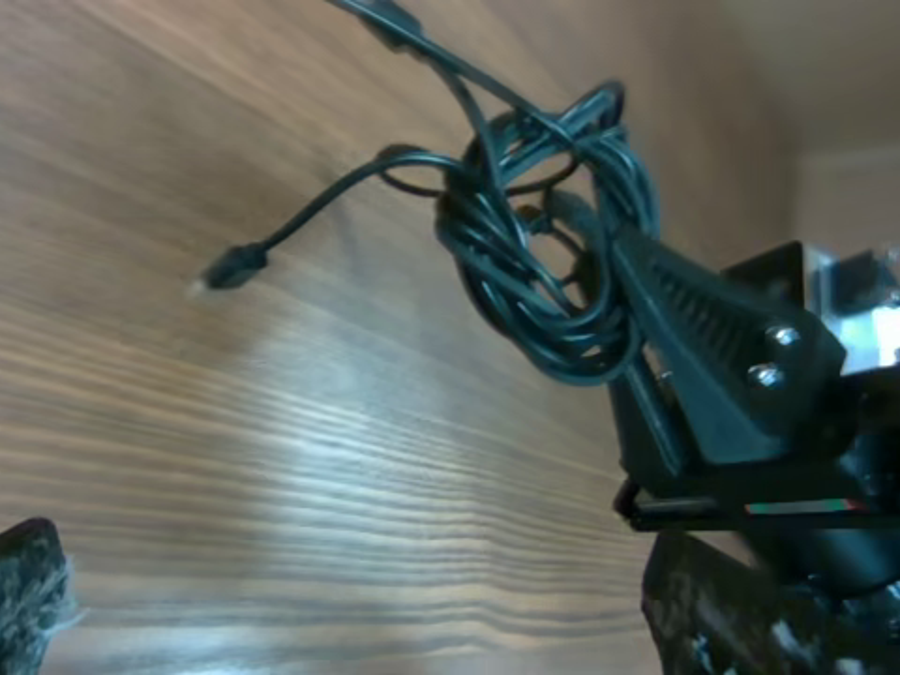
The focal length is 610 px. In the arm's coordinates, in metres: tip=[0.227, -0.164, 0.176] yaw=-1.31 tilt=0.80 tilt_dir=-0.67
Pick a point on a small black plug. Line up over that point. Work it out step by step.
Small black plug: at (240, 263)
Where the gripper would land: (52, 413)
Error right in the picture ~ 0.083 m
Error up in the picture ~ 0.066 m
Picture right, in the arm's axes = (cos(yaw), sin(yaw)) = (cos(-1.31), sin(-1.31)) = (0.258, -0.966)
Picture up, in the arm's axes = (-sin(yaw), cos(yaw)) = (0.966, 0.258)
Move = error right * picture right + error up * picture up = 0.083 * (0.258, -0.966) + 0.066 * (0.966, 0.258) = (0.085, -0.063) m
Target = tip + move = (0.227, -0.164) + (0.085, -0.063) = (0.312, -0.227) m
Distance to move = sqrt(0.085**2 + (-0.063)**2) = 0.106 m
Lined up already (within 0.02 m)? 0.106 >= 0.02, so no
